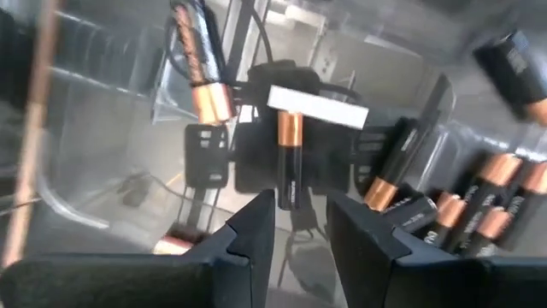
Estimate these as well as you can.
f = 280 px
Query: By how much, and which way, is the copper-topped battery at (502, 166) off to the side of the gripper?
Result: 8.9 cm right
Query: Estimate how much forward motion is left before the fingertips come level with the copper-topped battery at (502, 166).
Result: ~1.5 cm
